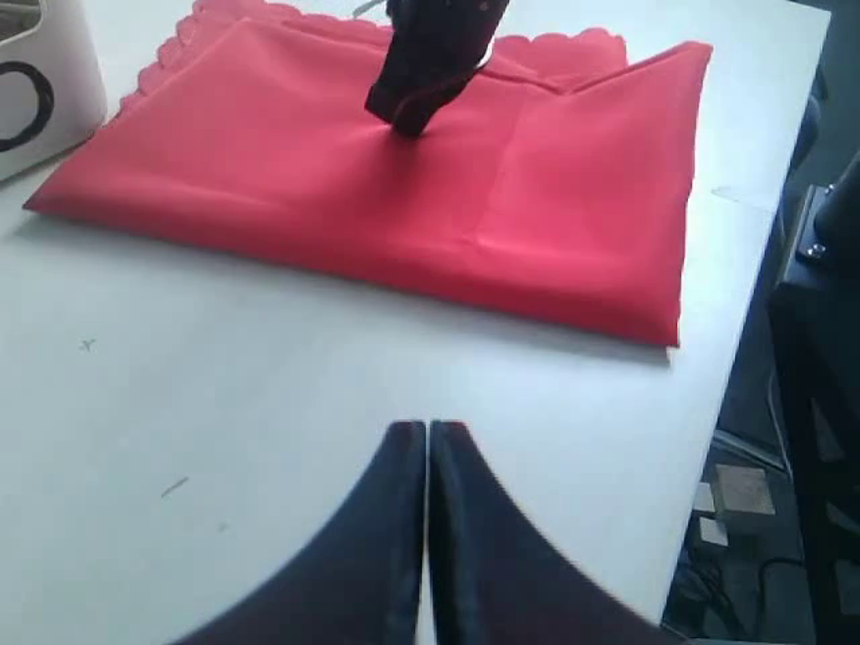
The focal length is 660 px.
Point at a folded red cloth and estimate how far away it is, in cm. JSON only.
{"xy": [335, 187], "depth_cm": 44.2}
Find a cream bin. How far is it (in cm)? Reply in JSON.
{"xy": [40, 81], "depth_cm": 43.5}
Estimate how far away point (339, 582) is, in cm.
6.9
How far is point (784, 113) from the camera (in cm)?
56.5
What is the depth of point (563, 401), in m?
0.355
